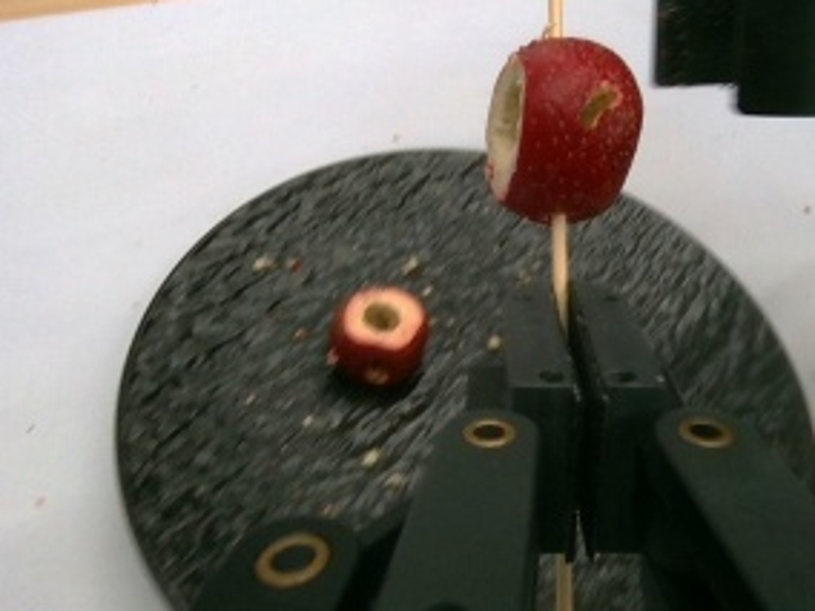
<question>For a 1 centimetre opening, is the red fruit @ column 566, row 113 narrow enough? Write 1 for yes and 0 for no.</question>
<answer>0</answer>
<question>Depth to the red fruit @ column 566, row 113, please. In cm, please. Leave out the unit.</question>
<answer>8.5</answer>
